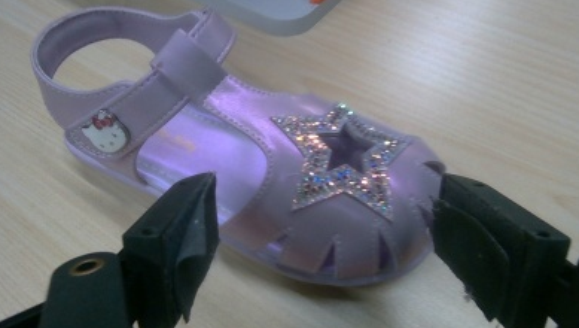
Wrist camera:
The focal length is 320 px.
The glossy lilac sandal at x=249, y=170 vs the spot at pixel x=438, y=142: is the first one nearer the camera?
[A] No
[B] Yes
B
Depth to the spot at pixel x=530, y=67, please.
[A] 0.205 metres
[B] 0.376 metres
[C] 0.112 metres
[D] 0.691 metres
A
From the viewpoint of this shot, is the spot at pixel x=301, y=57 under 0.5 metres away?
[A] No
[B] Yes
B
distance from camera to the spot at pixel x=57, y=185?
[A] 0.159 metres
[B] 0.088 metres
A
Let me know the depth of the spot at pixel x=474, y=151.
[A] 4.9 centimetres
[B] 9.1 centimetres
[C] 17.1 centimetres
C
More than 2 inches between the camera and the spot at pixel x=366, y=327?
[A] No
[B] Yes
B
